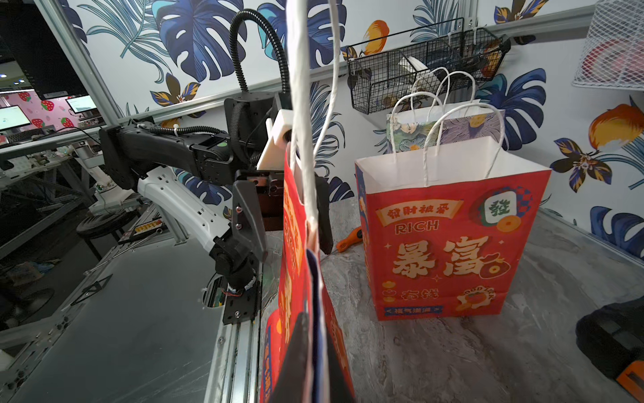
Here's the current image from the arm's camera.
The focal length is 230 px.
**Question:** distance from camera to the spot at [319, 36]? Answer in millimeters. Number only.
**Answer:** 620

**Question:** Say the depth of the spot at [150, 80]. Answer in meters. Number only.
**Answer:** 0.601

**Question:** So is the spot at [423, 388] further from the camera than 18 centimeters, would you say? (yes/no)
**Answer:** Yes.

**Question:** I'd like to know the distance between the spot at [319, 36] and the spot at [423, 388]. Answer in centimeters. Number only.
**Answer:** 75.0

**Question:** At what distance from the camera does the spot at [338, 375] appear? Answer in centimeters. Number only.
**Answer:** 6.2

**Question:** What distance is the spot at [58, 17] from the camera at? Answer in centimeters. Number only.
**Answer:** 50.0

